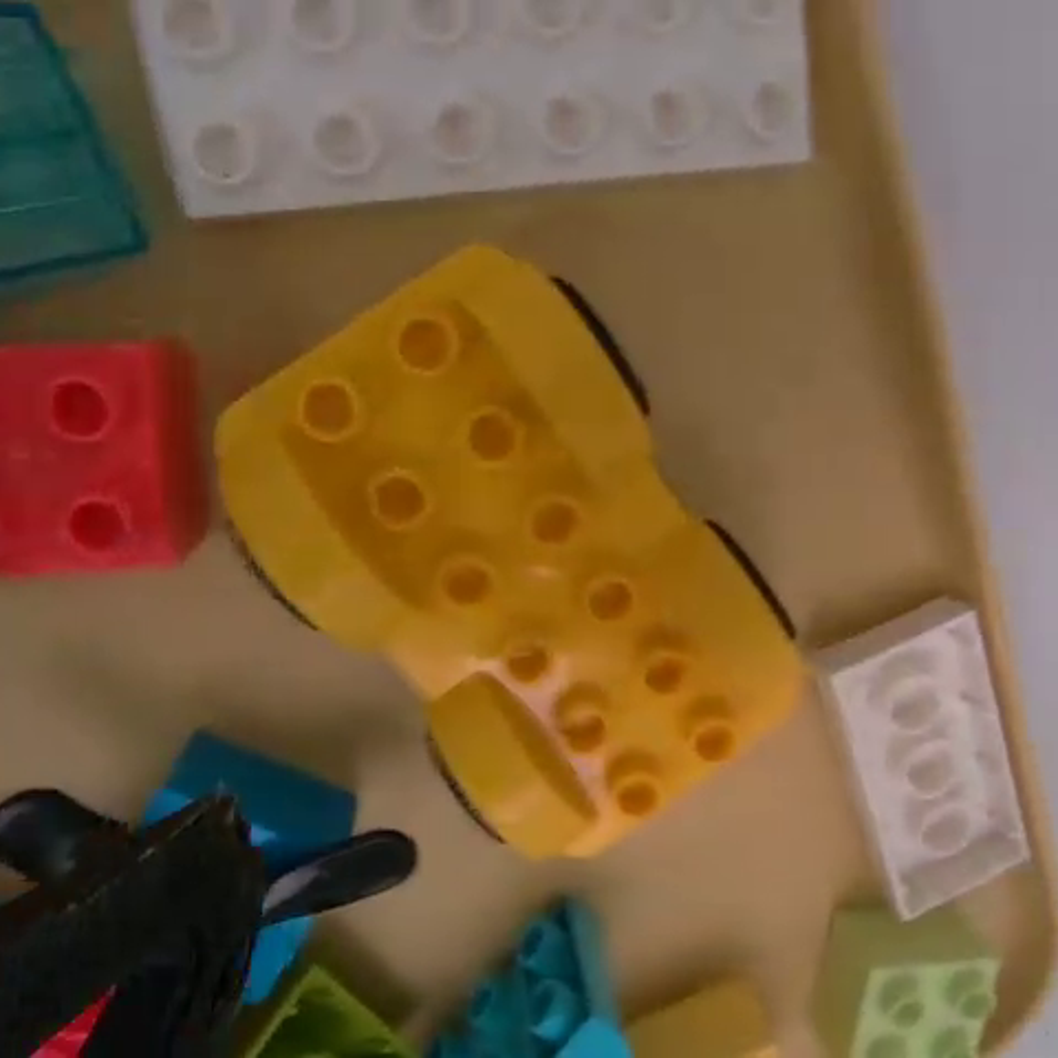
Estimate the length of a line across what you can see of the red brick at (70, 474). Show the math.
Actual size ≈ 3.2 cm
Endpoints: (69, 345), (72, 572)
Size in the image = √((72 − 69)² + (572 − 345)²) = 227 px
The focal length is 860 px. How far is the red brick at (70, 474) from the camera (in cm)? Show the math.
Distance = focal length × actual size ÷ size in the image = 860 × 3.2 ÷ 227 = 12.1 cm
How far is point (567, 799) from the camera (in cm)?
14.0
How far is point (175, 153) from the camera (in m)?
0.12
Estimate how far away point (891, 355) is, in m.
0.16
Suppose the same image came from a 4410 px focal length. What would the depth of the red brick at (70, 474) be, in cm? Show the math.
Distance = focal length × actual size ÷ size in the image = 4410 × 3.2 ÷ 227 = 62.2 cm
